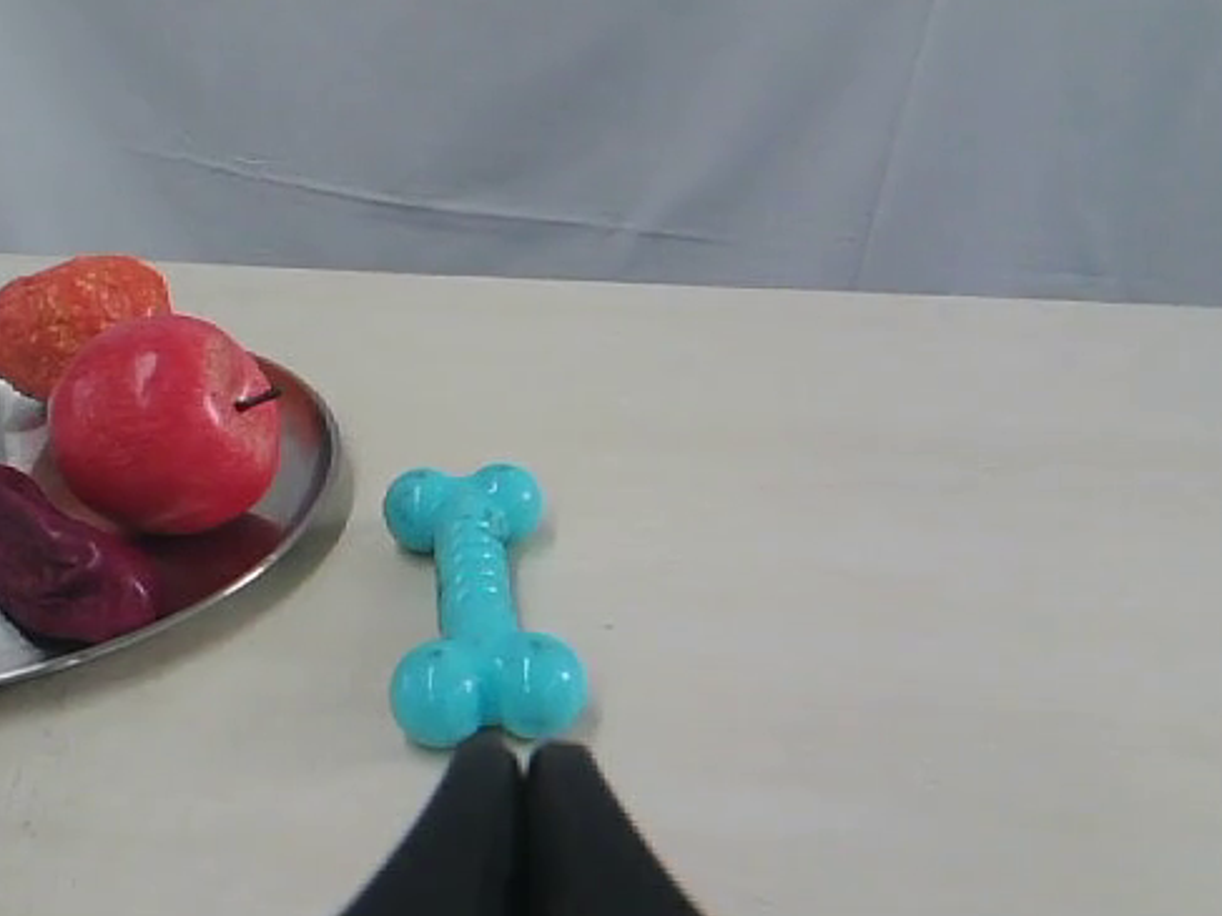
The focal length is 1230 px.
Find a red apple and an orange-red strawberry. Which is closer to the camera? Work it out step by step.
Red apple: at (164, 410), depth ≈ 43.3 cm
Orange-red strawberry: at (41, 319), depth ≈ 51.8 cm
Depths: 43.3 < 51.8
Closer to the camera: red apple
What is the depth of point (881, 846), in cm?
34.5
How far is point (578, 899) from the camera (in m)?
0.086
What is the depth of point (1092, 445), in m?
0.526
